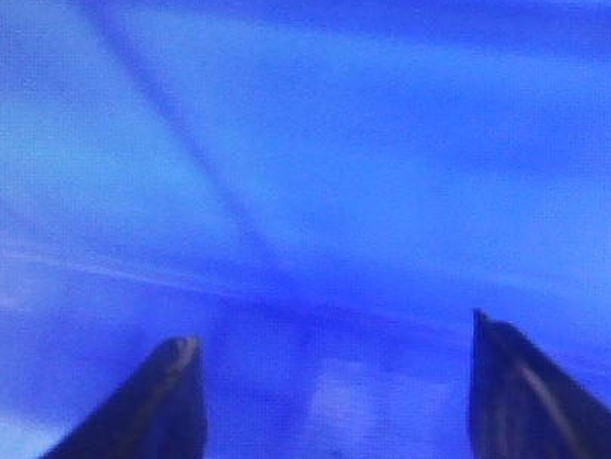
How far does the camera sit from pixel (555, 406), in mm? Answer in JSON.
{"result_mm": 93}
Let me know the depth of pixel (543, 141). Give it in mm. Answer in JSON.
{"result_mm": 93}
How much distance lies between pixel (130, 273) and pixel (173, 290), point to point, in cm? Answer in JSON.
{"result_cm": 1.3}
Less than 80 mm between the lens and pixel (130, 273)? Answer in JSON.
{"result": false}
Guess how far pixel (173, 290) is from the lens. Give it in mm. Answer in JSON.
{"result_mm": 196}
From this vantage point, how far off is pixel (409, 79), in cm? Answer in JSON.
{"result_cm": 8.8}
